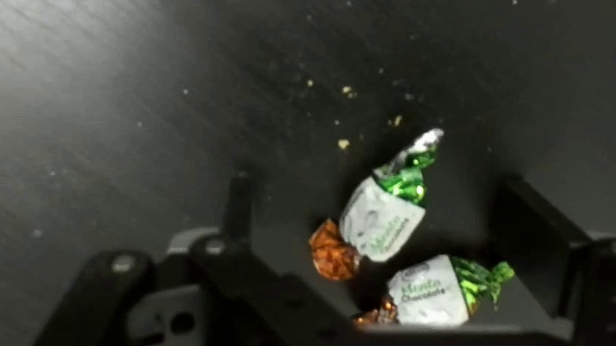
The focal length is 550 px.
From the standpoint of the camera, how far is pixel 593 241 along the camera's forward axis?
12.9cm

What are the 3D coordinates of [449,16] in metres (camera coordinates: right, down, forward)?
(0.037, -0.041, 0.144)

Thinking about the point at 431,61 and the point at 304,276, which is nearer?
the point at 431,61

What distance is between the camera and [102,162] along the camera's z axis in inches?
6.40

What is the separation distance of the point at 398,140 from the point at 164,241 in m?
0.081

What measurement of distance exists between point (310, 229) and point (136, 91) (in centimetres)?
6.8

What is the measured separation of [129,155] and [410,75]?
0.278ft

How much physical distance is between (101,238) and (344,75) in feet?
0.309

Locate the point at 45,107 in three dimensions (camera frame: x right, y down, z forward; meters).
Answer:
(-0.076, -0.019, 0.154)

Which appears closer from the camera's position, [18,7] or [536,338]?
[536,338]

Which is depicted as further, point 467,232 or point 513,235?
point 467,232

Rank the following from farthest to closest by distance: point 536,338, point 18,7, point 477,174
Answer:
point 477,174 → point 18,7 → point 536,338

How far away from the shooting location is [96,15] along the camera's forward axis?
14.2 centimetres

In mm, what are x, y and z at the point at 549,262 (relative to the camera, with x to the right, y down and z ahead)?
(57, 21, 136)

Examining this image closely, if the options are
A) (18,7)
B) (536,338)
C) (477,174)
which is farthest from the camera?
(477,174)

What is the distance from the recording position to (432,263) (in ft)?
0.573

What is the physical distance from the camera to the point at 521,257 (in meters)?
0.149

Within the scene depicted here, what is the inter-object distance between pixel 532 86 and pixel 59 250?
0.504 ft

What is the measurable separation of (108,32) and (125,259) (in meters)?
0.067

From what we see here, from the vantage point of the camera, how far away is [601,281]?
0.105m

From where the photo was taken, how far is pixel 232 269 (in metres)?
0.111

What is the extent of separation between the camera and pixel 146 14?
0.142 meters

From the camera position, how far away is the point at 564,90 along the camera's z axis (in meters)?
0.154
